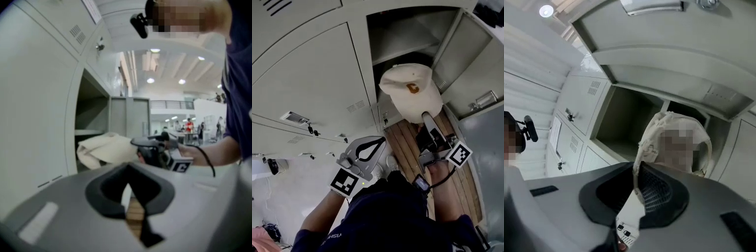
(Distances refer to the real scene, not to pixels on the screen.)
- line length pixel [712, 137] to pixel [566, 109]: 73cm.
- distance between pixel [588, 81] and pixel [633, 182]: 46cm.
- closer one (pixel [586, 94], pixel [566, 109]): Pixel [586, 94].
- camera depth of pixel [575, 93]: 44cm.
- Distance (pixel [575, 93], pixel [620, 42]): 42cm.
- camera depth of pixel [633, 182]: 10cm.
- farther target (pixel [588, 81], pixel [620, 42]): Pixel [588, 81].
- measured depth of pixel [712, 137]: 24cm.
